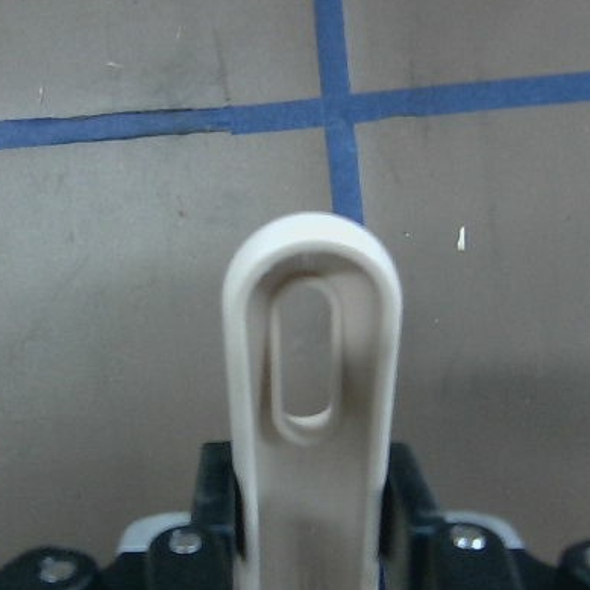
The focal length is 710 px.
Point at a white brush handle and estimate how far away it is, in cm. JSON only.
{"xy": [311, 470], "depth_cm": 15.3}
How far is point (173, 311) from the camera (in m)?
0.252
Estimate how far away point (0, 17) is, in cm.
25.0
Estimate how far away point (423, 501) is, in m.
0.126
